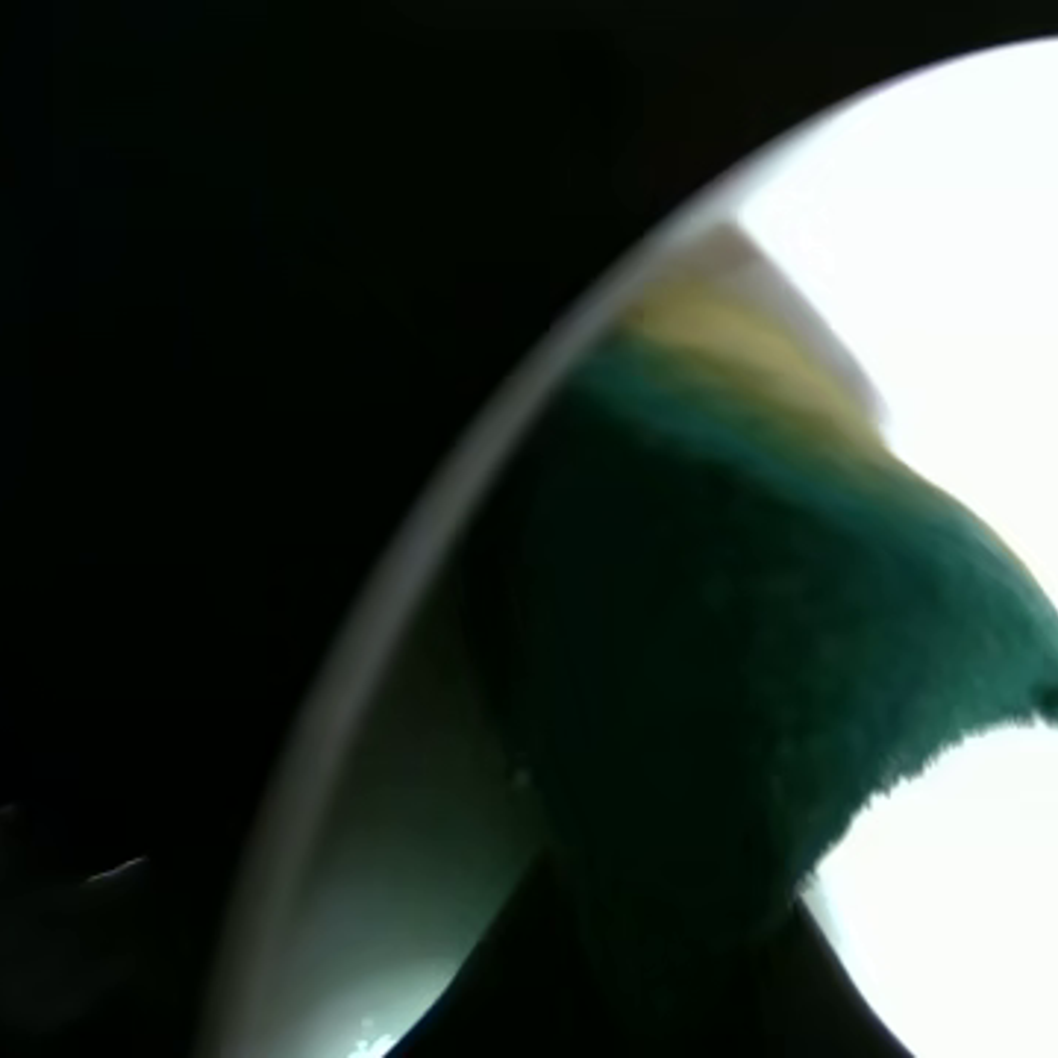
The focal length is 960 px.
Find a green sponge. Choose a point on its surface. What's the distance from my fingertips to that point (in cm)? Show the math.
Where the fingertips would meet: pixel (639, 867), depth ≈ 9.5 cm
Green sponge: pixel (765, 621), depth ≈ 7.8 cm
Forward = object depth − fingertip depth = 7.8 − 9.5 = -1.7 cm
Right of the fingertips ≈ 1.0 cm
Down from the fingertips ≈ -2.6 cm
Total distance = √(forward² + right² + down²) = √((-1.7)² + 1.0² + (-2.6)²) = 3.3 cm
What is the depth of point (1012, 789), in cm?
14.5
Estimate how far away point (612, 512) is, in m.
0.08
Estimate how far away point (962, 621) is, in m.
0.08
